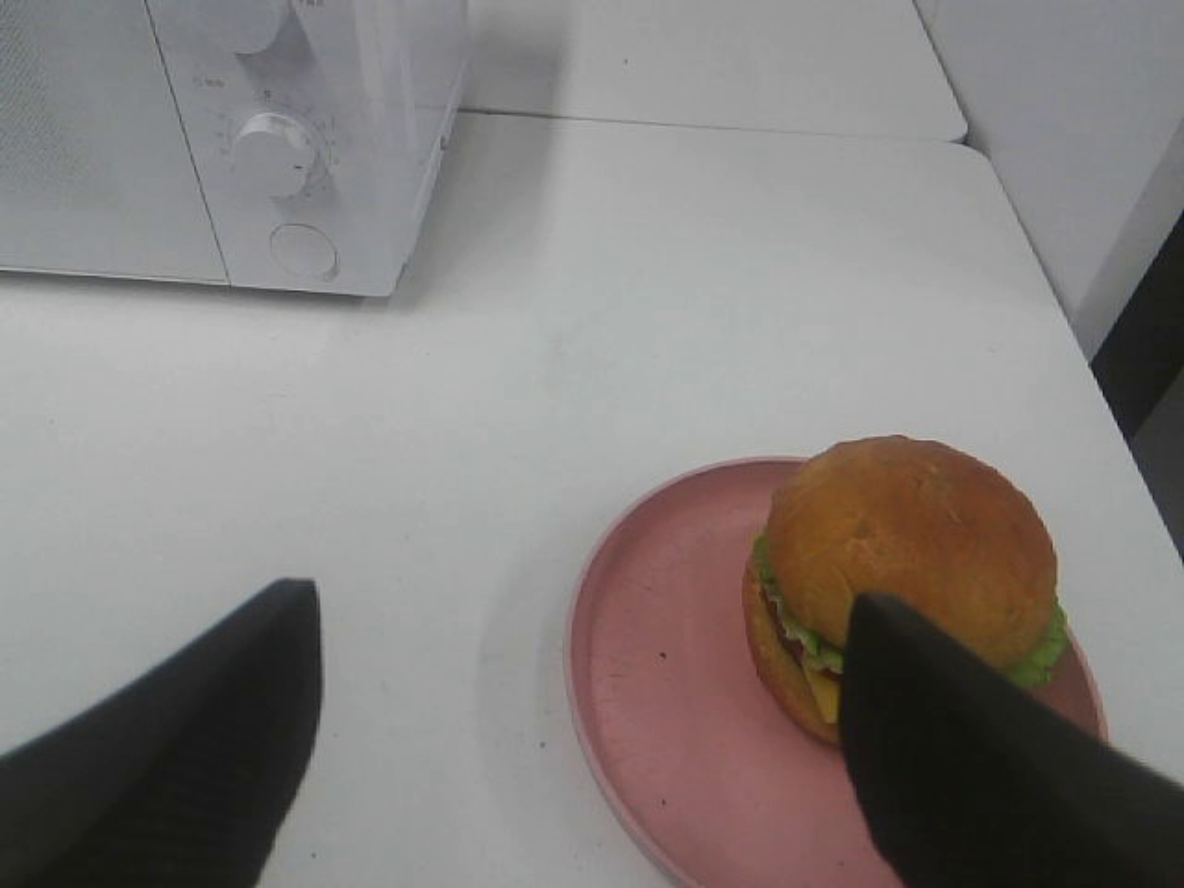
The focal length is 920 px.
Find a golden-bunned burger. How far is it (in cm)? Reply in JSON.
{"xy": [907, 544], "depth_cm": 31.1}
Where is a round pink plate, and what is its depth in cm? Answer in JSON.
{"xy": [666, 648], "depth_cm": 39.4}
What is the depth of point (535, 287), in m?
0.553
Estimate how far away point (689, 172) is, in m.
0.641
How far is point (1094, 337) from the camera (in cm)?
57.4
